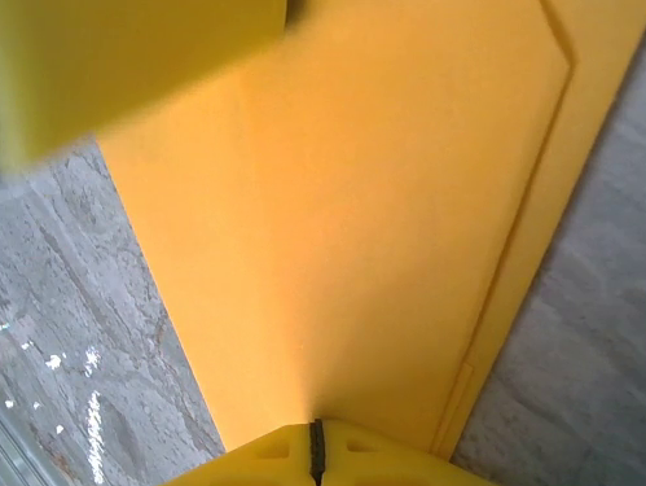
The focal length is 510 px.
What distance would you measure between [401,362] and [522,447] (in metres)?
0.020

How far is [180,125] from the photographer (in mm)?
90

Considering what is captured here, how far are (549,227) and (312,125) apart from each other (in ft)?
0.112

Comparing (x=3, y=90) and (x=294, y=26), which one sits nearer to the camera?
(x=3, y=90)

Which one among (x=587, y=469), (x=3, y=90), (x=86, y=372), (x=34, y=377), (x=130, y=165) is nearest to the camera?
(x=3, y=90)

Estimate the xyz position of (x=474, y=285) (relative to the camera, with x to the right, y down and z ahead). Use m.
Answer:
(0.019, 0.005, 0.065)

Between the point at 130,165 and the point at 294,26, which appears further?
the point at 130,165

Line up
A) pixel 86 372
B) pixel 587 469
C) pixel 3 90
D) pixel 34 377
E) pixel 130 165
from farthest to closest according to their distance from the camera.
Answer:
pixel 34 377
pixel 86 372
pixel 130 165
pixel 587 469
pixel 3 90

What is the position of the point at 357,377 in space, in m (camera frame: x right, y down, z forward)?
(0.006, 0.022, 0.082)

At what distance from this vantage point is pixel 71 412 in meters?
0.183

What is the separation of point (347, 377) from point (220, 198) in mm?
38

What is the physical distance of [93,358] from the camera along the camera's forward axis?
15.3 centimetres

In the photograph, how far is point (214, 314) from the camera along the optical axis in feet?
0.338

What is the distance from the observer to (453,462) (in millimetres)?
77

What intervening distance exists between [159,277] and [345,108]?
6.5 cm

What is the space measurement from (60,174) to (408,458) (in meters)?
0.110

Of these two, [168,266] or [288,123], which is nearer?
[288,123]

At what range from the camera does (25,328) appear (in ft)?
0.611

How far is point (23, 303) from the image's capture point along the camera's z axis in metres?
0.179

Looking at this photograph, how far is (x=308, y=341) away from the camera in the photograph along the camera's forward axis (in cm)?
8.7

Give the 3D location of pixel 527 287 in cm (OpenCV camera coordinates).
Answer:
(2.5, 0.5, 6.1)

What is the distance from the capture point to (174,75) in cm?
5.5

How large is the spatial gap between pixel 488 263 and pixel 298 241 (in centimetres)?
3.1
